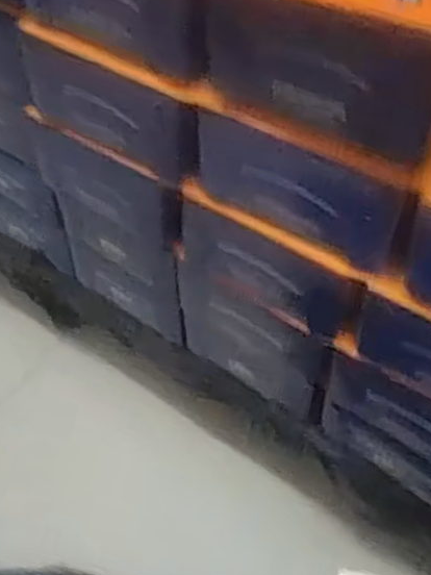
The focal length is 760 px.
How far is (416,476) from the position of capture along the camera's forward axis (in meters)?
0.49

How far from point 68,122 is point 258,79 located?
162 millimetres

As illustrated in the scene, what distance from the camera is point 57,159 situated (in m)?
0.50

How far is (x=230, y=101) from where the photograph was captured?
0.35 meters

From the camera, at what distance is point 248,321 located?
0.48 meters

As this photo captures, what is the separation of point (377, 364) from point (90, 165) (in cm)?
21.3

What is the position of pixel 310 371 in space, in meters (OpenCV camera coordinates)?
(0.060, 0.052, 0.477)

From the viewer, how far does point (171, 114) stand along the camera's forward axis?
38.6cm

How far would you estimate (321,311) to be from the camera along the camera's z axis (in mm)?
428

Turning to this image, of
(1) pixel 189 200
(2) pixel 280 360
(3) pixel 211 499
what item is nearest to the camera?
(1) pixel 189 200

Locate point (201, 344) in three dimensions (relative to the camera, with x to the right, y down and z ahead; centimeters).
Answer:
(-1.0, 4.1, 56.0)

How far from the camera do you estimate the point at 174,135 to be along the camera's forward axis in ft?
1.29

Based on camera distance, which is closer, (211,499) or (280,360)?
(280,360)

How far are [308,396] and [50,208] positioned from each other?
0.773 feet

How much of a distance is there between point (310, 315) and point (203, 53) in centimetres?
16.1

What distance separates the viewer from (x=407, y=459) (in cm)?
49.2

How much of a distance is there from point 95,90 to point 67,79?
0.02 meters

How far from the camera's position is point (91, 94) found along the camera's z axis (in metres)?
0.41

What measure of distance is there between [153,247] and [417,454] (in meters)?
0.21

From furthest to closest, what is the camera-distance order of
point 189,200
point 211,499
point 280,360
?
1. point 211,499
2. point 280,360
3. point 189,200

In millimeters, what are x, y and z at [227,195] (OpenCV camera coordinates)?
(6, -49, 404)
